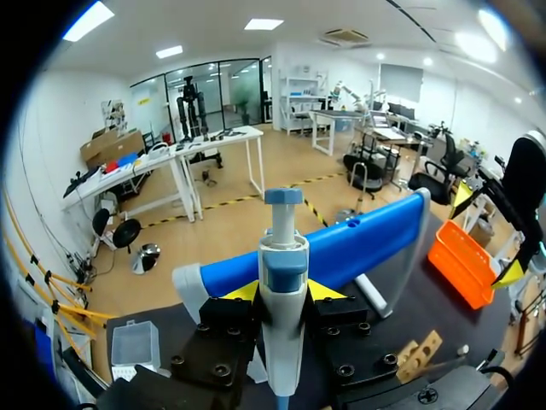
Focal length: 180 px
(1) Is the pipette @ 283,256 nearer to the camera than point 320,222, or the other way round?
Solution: The pipette @ 283,256.
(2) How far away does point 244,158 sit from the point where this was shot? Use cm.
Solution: Around 295.5 centimetres.
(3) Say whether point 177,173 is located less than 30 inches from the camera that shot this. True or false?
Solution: false
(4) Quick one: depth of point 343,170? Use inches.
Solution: Around 100.4 inches.
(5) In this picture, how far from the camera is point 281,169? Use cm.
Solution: It's roughly 259.2 centimetres from the lens.
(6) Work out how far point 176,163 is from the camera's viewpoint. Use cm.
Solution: It's 132.5 centimetres away.
